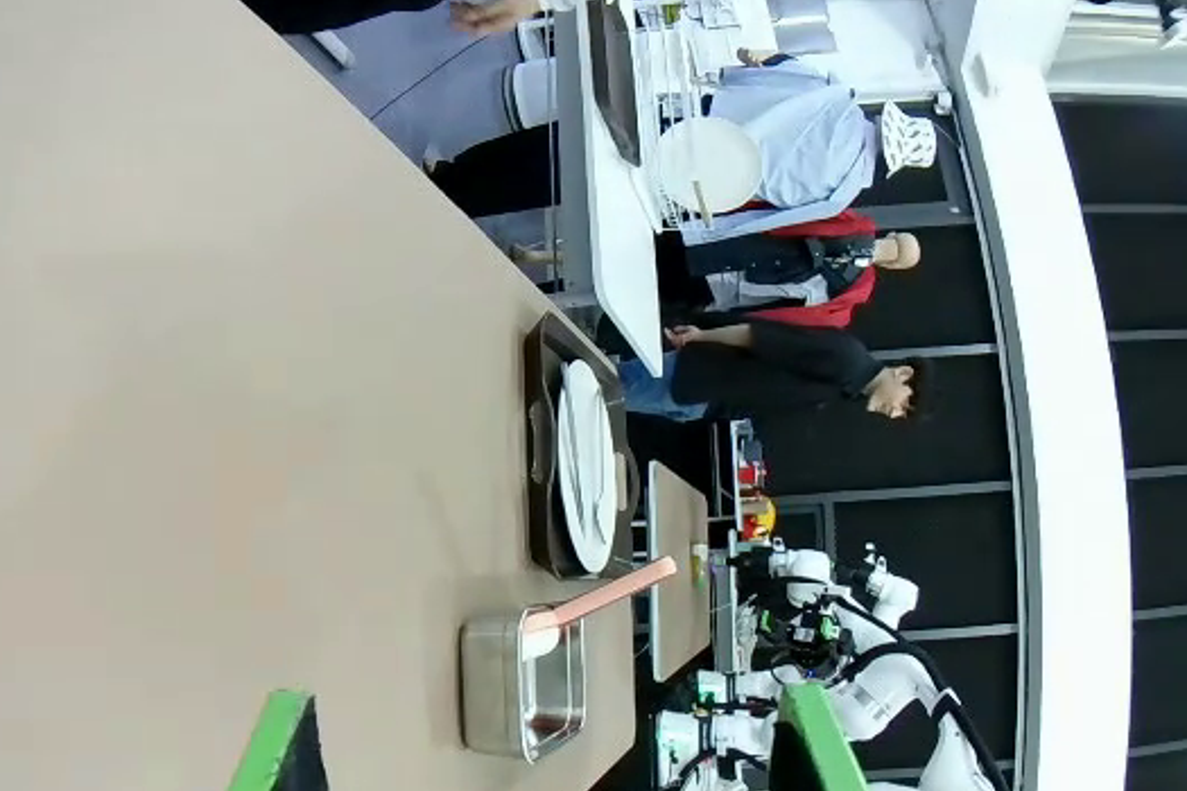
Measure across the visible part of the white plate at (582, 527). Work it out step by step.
True size ~ 24.8 cm
Opposite edges: (579, 362), (593, 572)
Size in the image = sqrt((593 - 579)**2 + (572 - 362)**2) = 210 px
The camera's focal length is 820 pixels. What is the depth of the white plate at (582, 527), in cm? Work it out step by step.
Depth = focal length * true size / size in the image = 820 * 24.8 / 210 = 96.8 cm
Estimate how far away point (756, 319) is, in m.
2.959
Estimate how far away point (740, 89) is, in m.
2.200
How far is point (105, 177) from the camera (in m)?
0.311
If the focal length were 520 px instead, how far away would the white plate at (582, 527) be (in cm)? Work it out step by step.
Depth = focal length * true size / size in the image = 520 * 24.8 / 210 = 61.4 cm
